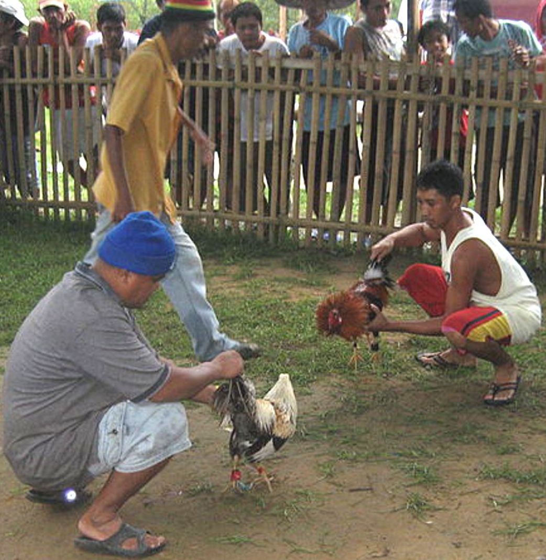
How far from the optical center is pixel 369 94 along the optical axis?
25.4 feet

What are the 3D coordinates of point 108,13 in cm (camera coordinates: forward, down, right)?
(881, -253, -156)

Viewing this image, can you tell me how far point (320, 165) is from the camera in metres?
8.27

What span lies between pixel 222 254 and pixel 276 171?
89 centimetres

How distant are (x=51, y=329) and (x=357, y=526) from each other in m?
1.48

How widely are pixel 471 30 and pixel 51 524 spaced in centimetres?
558

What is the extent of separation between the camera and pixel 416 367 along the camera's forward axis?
5613 millimetres

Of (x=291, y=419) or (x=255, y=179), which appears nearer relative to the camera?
(x=291, y=419)

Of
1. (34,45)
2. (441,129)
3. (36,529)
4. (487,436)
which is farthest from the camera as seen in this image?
(34,45)

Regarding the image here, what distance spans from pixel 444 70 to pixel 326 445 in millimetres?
4012

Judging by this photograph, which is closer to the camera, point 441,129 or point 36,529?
point 36,529

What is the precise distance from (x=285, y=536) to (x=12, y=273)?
14.7 feet

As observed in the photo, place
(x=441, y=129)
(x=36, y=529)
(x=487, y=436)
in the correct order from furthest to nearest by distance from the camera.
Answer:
(x=441, y=129), (x=487, y=436), (x=36, y=529)

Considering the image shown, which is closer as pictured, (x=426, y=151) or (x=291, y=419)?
(x=291, y=419)

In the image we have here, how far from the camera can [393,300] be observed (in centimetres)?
688

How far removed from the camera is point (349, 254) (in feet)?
26.8

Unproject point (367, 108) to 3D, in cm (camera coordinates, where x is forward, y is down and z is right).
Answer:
(779, -144, 79)

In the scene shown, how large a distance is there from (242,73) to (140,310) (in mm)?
2667

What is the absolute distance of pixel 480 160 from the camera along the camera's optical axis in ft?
25.0

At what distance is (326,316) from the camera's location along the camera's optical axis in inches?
210

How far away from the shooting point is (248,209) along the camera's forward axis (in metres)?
8.41

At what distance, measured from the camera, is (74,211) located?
9.30m

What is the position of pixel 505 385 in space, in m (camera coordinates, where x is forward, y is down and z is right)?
(5.04, 0.58, 1.26)
